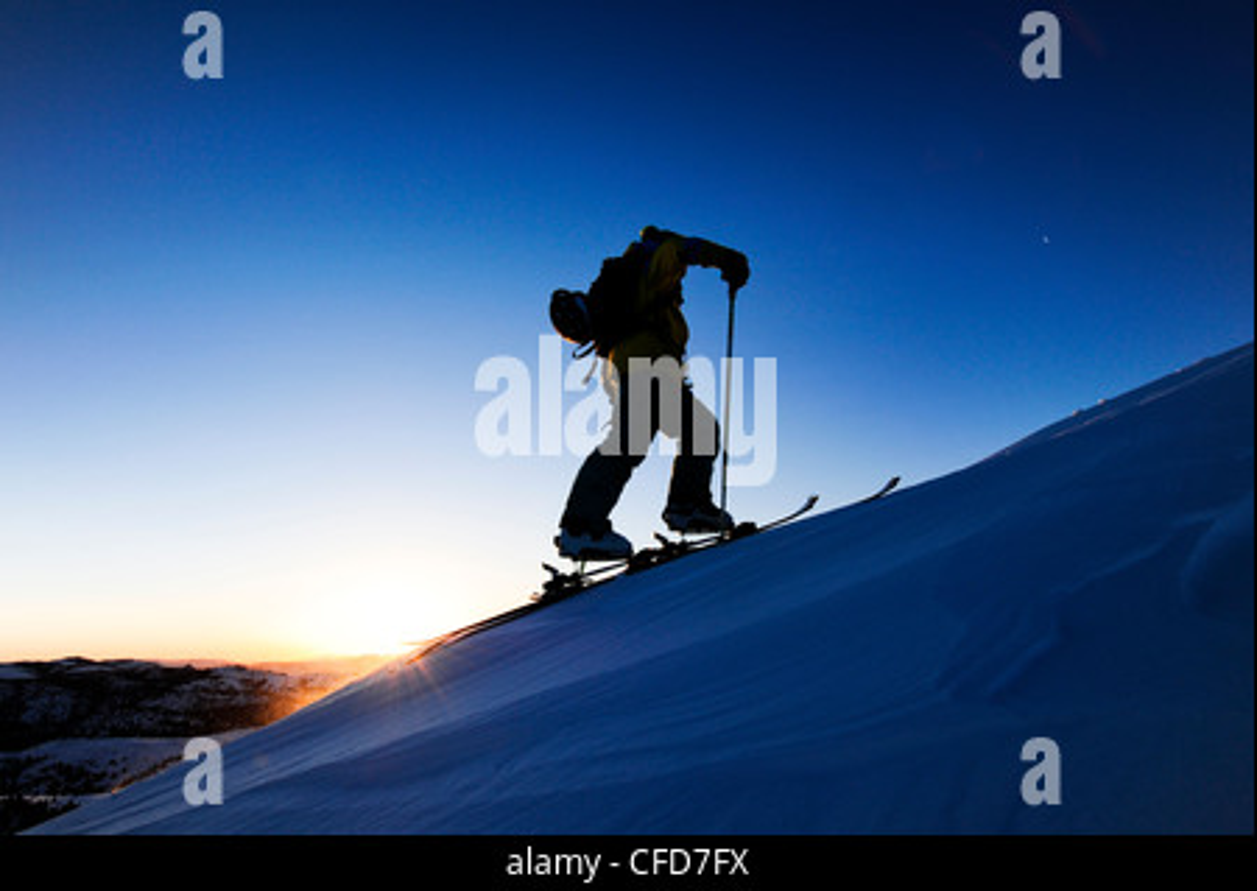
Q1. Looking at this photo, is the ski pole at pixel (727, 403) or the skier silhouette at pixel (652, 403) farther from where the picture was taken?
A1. the ski pole

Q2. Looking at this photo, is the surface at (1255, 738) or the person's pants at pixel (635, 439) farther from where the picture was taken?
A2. the person's pants at pixel (635, 439)

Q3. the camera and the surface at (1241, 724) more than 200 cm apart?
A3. no

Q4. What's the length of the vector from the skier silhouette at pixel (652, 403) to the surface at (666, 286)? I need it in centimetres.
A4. 54.2 cm

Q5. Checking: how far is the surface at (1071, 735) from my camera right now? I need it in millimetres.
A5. 1346 mm

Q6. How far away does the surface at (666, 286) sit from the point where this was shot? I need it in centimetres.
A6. 377.7 cm

